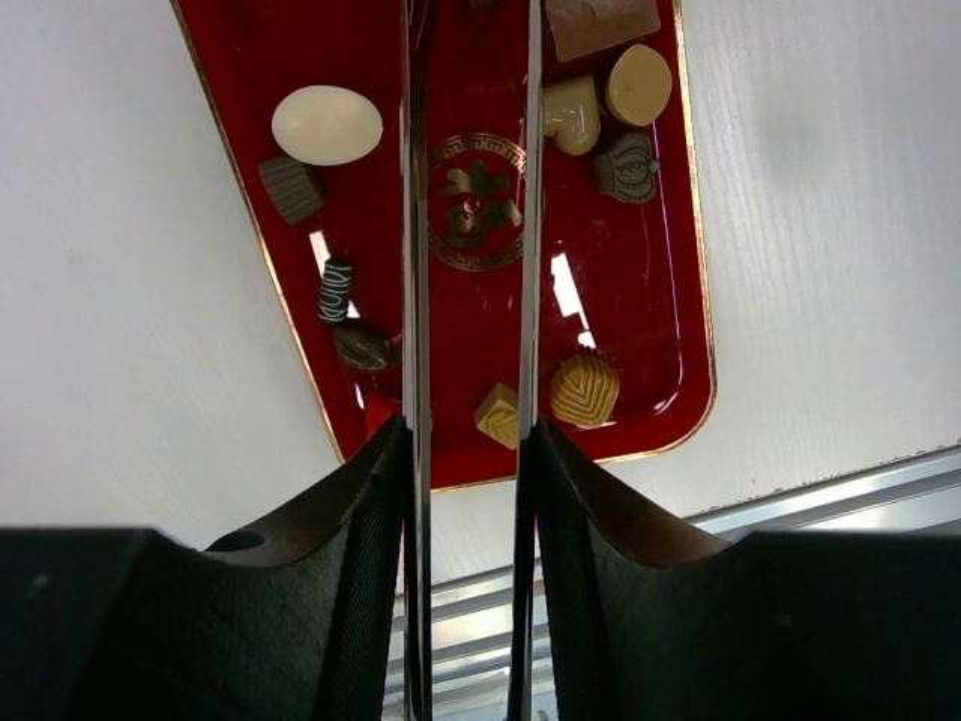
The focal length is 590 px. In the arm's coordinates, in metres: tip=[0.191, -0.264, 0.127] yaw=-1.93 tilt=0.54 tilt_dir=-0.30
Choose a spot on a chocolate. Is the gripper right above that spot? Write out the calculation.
Chocolate: pixel (625, 165)
Where the gripper would land: (480, 317)
Gap right in the image ~ 0.054 m
Gap up in the image ~ 0.063 m
Image right, in the arm's axes = (cos(yaw), sin(yaw)) = (cos(-1.93), sin(-1.93)) = (-0.352, -0.936)
Image up, in the arm's axes = (-sin(yaw), cos(yaw)) = (0.936, -0.352)
Move = gap right * image right + gap up * image up = 0.054 * (-0.352, -0.936) + 0.063 * (0.936, -0.352) = (0.040, -0.073) m
Goal = tip + move = (0.191, -0.264) + (0.040, -0.073) = (0.231, -0.337) m
Length of the move = sqrt(0.040**2 + (-0.073)**2) = 0.083 m
Lined up (within 0.02 m)? 0.083 >= 0.02, so no
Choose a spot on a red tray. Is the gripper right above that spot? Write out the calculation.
Red tray: pixel (632, 256)
Where the gripper would land: (480, 317)
Gap right in the image ~ 0.063 m
Gap up in the image ~ 0.027 m
Image right, in the arm's axes = (cos(yaw), sin(yaw)) = (cos(-1.93), sin(-1.93)) = (-0.352, -0.936)
Image up, in the arm's axes = (-sin(yaw), cos(yaw)) = (0.936, -0.352)
Move = gap right * image right + gap up * image up = 0.063 * (-0.352, -0.936) + 0.027 * (0.936, -0.352) = (0.003, -0.068) m
Goal = tip + move = (0.191, -0.264) + (0.003, -0.068) = (0.194, -0.332) m
Length of the move = sqrt(0.003**2 + (-0.068)**2) = 0.068 m
Lined up (within 0.02 m)? 0.068 >= 0.02, so no
